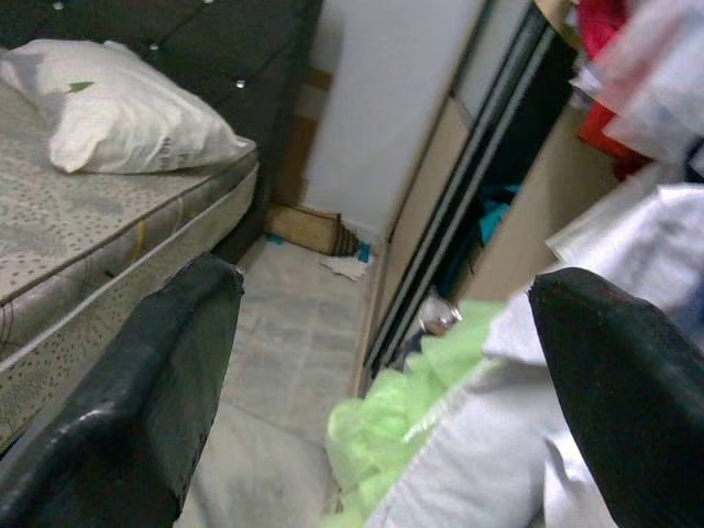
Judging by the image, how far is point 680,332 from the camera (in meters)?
0.068

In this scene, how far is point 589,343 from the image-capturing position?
80 millimetres

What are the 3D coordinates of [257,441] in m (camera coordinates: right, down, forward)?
(-0.202, 0.387, 0.955)

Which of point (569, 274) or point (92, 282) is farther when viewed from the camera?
point (92, 282)

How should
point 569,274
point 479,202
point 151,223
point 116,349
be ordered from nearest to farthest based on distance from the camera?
point 116,349
point 569,274
point 151,223
point 479,202

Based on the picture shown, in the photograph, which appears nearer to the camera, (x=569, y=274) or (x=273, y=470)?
(x=569, y=274)

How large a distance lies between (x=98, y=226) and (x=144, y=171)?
239mm

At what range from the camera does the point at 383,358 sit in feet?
3.714

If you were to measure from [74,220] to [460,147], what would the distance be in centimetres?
72.0

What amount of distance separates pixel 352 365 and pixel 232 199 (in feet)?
1.824

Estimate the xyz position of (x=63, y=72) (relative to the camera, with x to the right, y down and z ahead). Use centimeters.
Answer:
(-59.9, -38.9, 92.7)

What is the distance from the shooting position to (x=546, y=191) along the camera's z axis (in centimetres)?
88.2

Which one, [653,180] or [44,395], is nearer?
[653,180]

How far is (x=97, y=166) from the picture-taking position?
2.824ft

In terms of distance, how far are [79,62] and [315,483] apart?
101.2cm

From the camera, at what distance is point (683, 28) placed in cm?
38.7

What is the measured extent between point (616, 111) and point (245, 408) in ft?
2.959

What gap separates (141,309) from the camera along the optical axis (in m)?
0.070

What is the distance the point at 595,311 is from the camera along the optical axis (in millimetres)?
77

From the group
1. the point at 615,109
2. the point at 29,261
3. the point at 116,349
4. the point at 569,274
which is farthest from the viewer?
the point at 29,261

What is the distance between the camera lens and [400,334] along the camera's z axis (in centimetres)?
106.8

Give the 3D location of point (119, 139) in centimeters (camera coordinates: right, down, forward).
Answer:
(-44.6, -23.1, 85.5)

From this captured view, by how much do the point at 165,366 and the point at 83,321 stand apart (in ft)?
2.335
